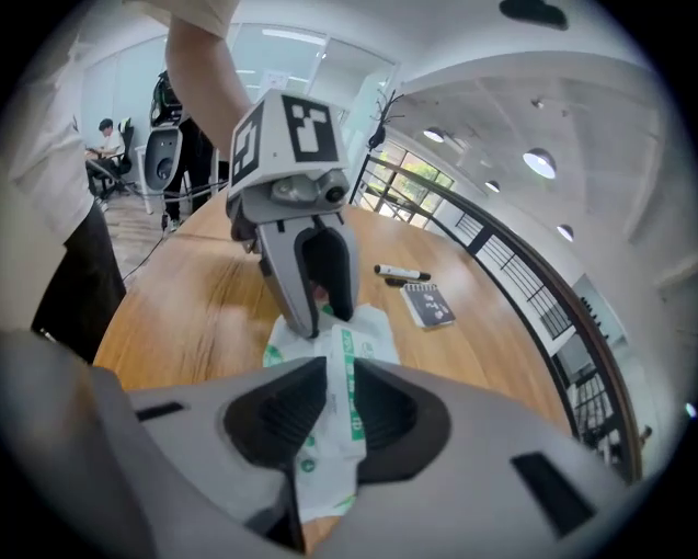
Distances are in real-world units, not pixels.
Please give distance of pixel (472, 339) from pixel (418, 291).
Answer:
6.0 inches
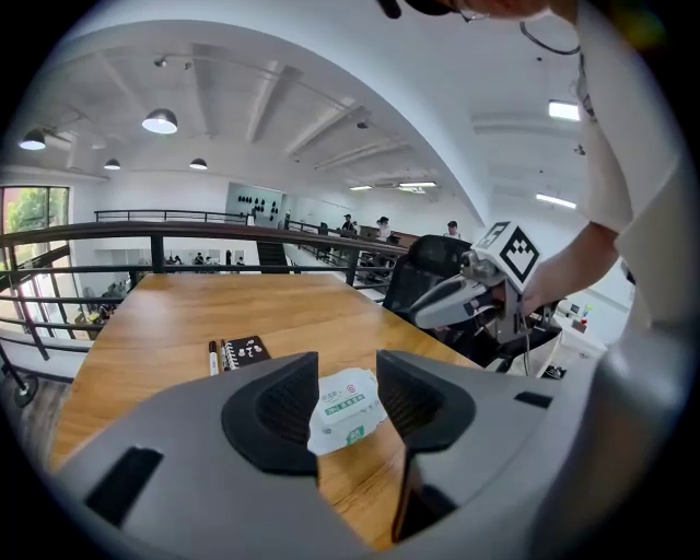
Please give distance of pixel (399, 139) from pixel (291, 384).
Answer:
187.1 inches
